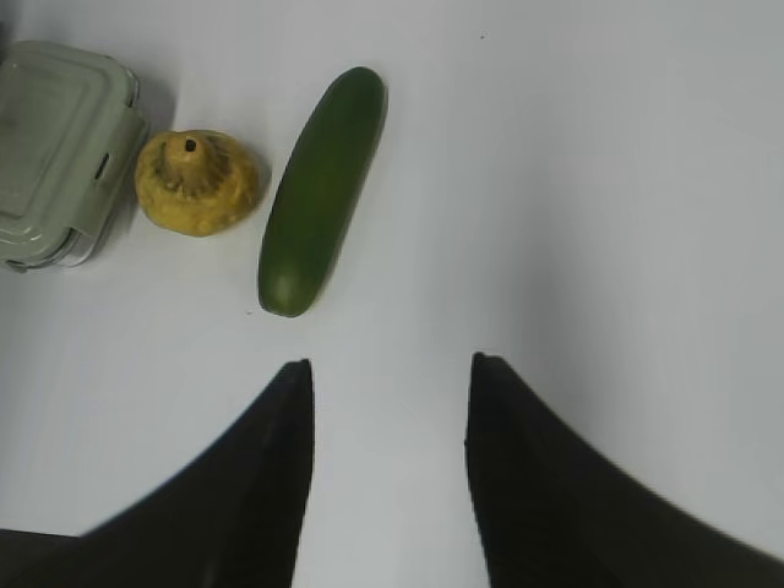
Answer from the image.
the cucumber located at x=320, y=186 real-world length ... 7.0 inches
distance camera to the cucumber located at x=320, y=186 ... 14.7 inches
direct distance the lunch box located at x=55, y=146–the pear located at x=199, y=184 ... 4.0 inches
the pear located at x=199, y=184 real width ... 3.1 inches
